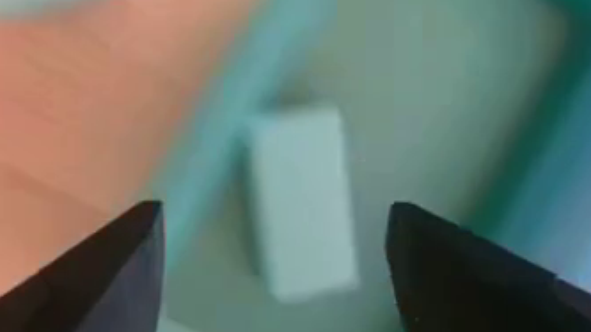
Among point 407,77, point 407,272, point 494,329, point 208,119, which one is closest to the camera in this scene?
point 494,329

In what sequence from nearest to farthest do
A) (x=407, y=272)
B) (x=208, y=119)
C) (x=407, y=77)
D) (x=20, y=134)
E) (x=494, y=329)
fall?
(x=494, y=329) → (x=407, y=272) → (x=20, y=134) → (x=208, y=119) → (x=407, y=77)

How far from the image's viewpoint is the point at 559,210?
202 millimetres

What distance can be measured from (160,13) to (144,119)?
3.4 centimetres

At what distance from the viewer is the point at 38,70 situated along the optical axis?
0.163m

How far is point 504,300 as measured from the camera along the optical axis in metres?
0.076

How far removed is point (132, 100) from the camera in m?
0.176

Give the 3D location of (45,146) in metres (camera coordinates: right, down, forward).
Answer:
(-0.077, -0.006, 0.168)

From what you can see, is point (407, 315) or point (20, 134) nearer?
point (407, 315)

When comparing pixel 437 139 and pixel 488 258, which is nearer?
pixel 488 258

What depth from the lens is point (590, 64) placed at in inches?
8.53

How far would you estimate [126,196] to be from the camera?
181 mm

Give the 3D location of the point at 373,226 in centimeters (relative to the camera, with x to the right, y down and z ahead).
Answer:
(2.8, 2.2, 21.8)

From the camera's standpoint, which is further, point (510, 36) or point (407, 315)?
point (510, 36)

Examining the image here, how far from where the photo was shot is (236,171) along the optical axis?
191 mm

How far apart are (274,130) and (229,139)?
0.053ft

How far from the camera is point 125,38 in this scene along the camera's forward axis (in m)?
0.172

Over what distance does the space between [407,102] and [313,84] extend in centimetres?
3.7

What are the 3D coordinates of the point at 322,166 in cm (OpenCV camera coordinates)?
(0.8, 0.0, 18.5)

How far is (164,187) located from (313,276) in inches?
2.22

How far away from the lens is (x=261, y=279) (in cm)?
20.4

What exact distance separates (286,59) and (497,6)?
3.19 inches

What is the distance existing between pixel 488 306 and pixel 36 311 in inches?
2.23
